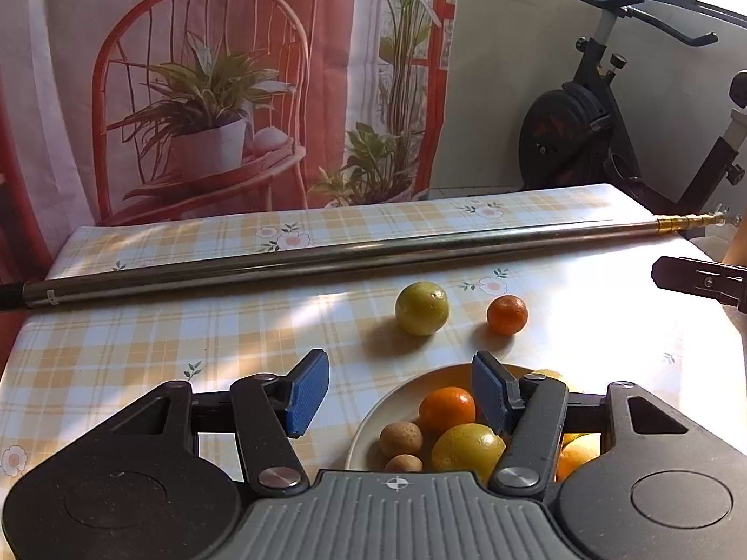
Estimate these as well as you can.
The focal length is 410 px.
The physical width of the yellow-green fruit at (422,305) comes out to 1.8 inches.
In reality, the orange at (506,312) is 1.5 inches wide.
In camera coordinates, the orange at (506,312) has a depth of 13.7 inches.
